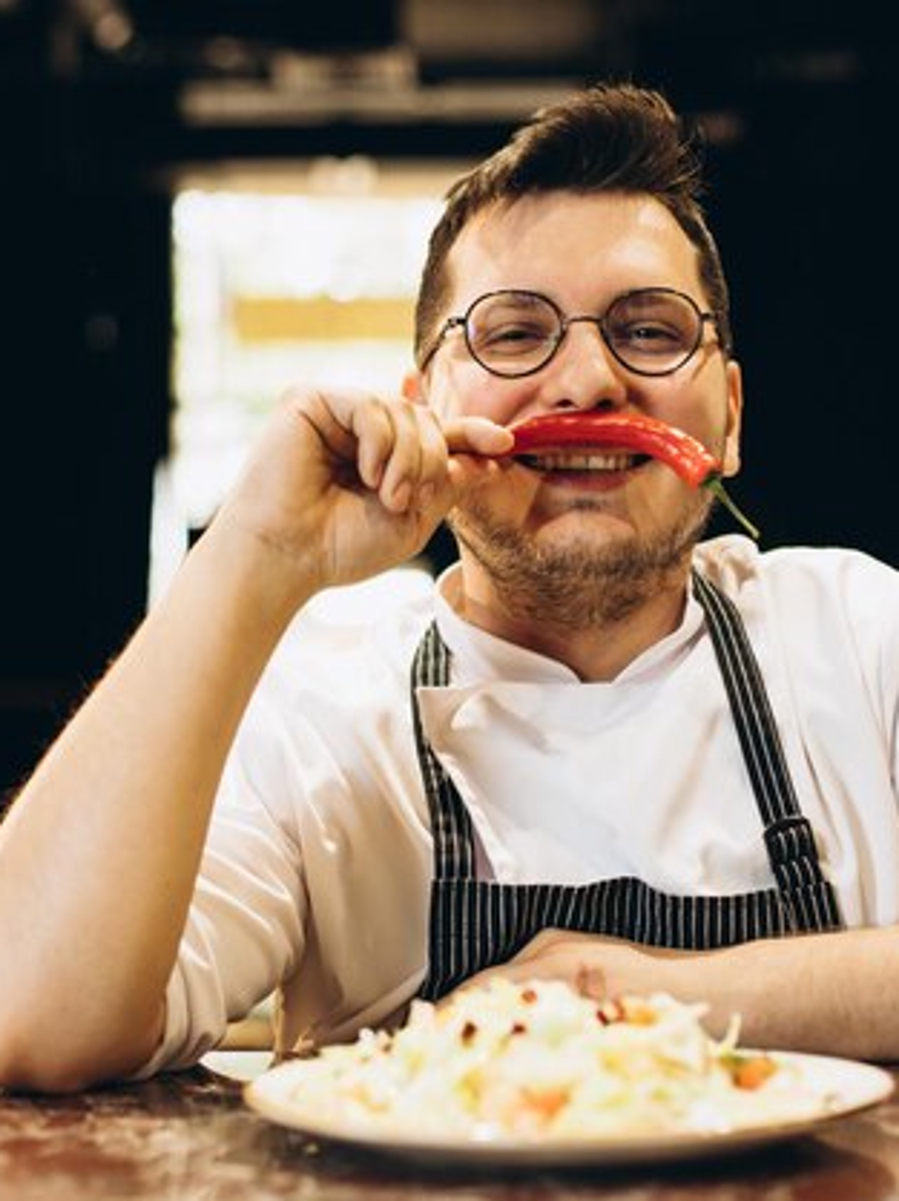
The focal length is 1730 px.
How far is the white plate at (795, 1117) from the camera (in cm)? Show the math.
Opposite edges: (250, 1109), (895, 1093)
Actual size ≈ 34.1 cm
Apparent size = √((895 - 250)² + (1109 - 1093)²) = 645 px
Depth = focal length · actual size / apparent size = 1730 · 34.1 / 645 = 91.5 cm
